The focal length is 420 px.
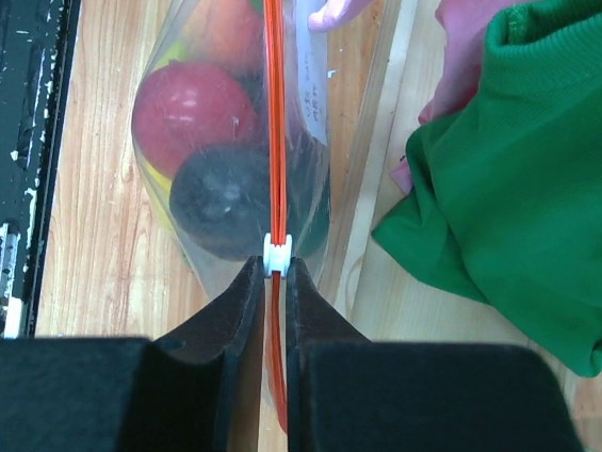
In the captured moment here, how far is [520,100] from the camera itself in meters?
0.151

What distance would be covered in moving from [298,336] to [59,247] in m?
0.325

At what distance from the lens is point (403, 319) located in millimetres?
393

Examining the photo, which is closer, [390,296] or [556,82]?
[556,82]

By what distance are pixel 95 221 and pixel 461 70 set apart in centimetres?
29.8

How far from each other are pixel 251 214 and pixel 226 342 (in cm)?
12.2

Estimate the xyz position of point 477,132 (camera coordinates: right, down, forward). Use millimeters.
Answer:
(83, -44, 195)

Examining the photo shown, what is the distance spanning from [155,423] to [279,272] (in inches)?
4.03

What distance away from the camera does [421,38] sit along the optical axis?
1.350 ft

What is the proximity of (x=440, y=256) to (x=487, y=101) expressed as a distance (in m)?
0.238

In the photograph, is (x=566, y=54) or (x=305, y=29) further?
(x=305, y=29)

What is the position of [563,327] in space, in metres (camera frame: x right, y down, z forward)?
(0.232, 0.090, 0.370)

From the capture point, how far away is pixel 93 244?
0.343 m

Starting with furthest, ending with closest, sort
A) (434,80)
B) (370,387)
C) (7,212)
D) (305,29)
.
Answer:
(434,80) > (7,212) > (305,29) > (370,387)

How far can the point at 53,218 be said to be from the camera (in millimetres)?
337

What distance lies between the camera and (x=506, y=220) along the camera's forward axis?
264mm

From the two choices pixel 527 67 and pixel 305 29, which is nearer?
pixel 527 67

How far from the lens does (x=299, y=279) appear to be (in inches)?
4.75

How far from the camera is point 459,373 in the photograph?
0.107 ft

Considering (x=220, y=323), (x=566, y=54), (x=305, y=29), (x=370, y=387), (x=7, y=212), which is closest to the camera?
(x=370, y=387)

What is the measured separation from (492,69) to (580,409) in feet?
1.447

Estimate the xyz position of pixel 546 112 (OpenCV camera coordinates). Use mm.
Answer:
(91, -42, 153)

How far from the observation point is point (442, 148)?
243 mm
